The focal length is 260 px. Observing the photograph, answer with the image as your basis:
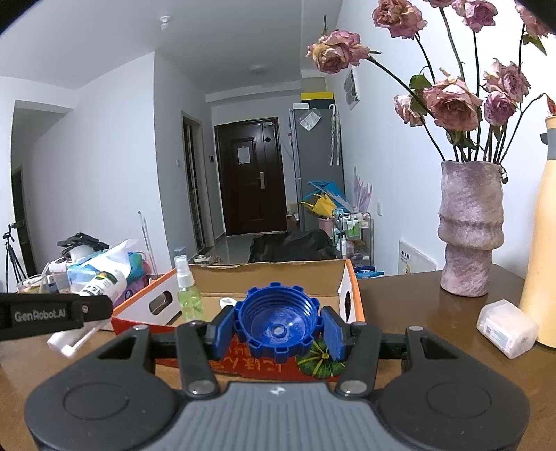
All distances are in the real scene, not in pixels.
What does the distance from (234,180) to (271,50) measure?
2476 mm

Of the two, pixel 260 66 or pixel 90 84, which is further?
pixel 260 66

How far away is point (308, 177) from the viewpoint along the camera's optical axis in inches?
112.02

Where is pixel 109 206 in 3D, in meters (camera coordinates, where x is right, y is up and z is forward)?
(-1.957, 0.510, 2.499)

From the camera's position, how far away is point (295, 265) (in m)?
0.462

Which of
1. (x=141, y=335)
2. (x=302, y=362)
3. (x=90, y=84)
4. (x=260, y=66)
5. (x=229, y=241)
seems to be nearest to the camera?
(x=141, y=335)

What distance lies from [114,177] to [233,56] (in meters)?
2.157

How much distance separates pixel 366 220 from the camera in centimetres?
184.9

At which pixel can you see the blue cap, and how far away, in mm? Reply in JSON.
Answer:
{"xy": [276, 324], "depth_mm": 145}

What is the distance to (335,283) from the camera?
0.457m

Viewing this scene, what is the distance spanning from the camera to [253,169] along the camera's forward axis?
14.814 ft

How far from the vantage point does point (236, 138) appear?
436.5cm

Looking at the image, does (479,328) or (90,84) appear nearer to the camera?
(479,328)

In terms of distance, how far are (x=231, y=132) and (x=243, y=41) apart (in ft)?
6.923

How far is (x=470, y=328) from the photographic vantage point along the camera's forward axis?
0.290 m

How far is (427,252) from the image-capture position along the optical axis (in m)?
1.033

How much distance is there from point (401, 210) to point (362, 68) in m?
1.123

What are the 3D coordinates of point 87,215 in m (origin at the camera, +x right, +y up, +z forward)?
(-2.361, 0.436, 2.522)
